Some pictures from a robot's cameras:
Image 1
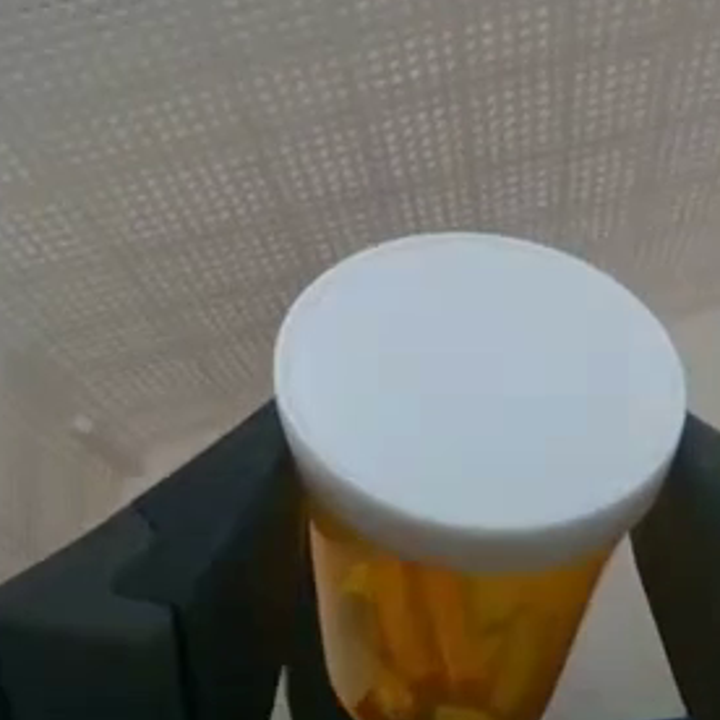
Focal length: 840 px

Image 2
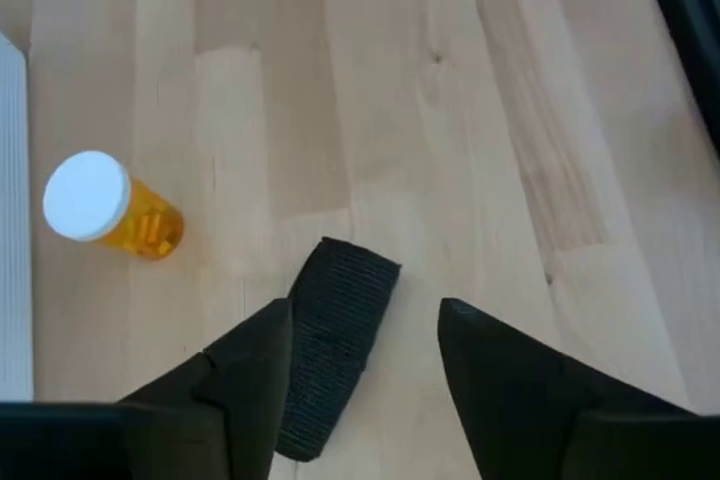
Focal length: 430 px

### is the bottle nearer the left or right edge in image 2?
left

